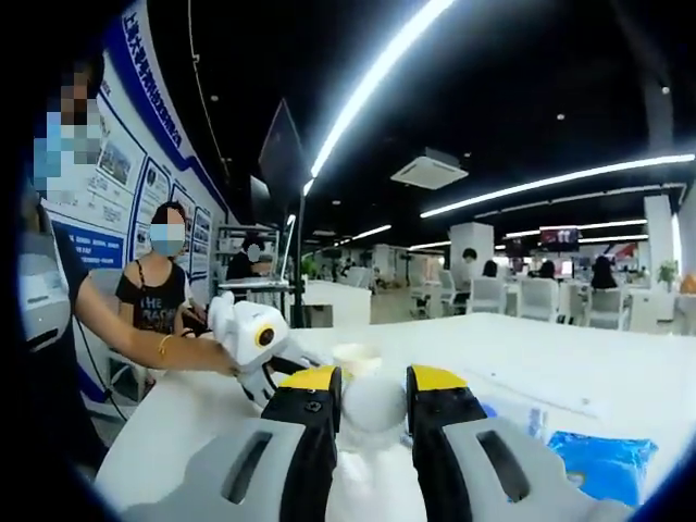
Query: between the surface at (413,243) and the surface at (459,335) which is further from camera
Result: The surface at (413,243), I'd say.
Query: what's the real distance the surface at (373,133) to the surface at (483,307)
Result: Approximately 2.84 metres.
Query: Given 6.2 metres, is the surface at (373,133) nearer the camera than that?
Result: yep
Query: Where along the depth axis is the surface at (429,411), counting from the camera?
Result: Approximately 0.07 metres.
